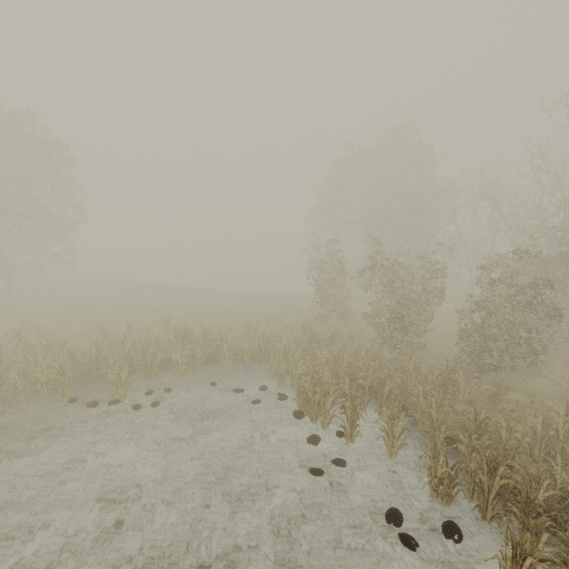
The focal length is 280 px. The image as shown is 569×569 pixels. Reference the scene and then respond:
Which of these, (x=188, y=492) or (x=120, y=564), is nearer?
(x=120, y=564)

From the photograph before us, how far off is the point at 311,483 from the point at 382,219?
20.7 meters

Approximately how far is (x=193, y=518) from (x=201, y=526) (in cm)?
29

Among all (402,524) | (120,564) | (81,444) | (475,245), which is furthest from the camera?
(475,245)

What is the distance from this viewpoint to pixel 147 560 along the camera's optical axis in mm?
5762

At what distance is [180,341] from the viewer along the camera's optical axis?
45.2 ft

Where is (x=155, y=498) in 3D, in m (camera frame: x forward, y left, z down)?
(7.07, 3.22, 5.32)

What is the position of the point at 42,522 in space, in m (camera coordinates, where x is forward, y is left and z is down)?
(6.37, 5.43, 5.33)

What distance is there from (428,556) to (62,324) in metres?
20.4

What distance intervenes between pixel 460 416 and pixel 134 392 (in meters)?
12.4

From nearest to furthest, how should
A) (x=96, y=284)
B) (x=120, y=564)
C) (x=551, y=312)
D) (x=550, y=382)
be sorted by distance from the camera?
(x=120, y=564), (x=551, y=312), (x=550, y=382), (x=96, y=284)

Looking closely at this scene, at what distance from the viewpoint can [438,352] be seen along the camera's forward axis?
50.5 ft

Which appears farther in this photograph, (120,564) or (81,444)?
(81,444)

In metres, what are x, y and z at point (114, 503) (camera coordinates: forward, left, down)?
(6.88, 4.12, 5.30)

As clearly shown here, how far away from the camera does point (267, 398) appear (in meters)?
11.4

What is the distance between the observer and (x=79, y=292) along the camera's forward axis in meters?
26.0

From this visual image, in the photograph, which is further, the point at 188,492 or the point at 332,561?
the point at 188,492

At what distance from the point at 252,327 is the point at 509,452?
10476 millimetres

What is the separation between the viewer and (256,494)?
730 cm

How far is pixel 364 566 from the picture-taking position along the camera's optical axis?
5.82 metres

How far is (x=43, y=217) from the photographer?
22.6m
